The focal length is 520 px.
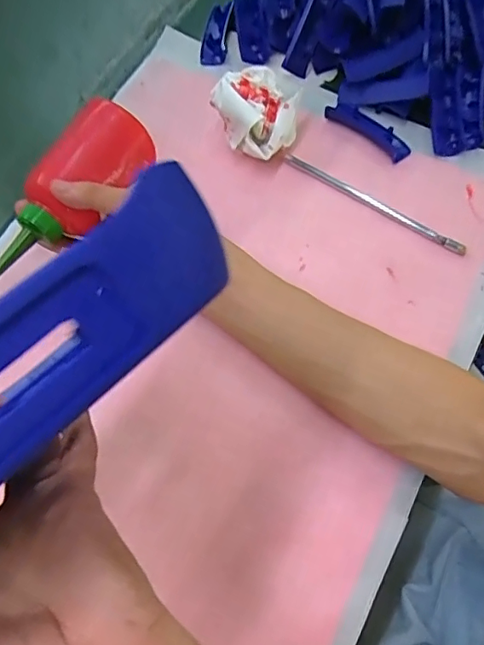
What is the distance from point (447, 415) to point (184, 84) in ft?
1.300

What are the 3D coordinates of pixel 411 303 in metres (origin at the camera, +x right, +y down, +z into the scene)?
(0.141, -0.015, 0.429)

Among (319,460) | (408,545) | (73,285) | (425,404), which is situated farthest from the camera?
(408,545)

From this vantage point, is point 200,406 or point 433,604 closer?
point 200,406

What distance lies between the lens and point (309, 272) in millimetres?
442

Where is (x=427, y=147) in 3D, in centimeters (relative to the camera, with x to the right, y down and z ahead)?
(17.0, -15.9, 48.5)

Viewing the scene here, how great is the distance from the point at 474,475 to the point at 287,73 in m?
0.408

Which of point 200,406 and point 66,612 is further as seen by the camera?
point 200,406

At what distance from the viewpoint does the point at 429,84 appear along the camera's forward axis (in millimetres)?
473

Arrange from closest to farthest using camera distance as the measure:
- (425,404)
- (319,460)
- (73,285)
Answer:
(73,285) < (425,404) < (319,460)

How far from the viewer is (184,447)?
1.259 feet

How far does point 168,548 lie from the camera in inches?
14.25

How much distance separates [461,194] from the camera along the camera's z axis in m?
0.469

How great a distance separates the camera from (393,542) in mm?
351

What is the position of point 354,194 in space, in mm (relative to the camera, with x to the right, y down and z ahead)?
(100, -112, 465)

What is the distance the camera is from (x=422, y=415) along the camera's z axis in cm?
33.3

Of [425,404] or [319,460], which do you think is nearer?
[425,404]

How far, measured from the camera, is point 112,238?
144 mm

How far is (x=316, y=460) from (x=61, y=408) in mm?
261

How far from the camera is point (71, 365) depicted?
147mm

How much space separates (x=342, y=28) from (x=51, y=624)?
0.526 meters

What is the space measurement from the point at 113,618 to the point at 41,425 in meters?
0.090

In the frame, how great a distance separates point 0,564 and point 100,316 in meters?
0.133
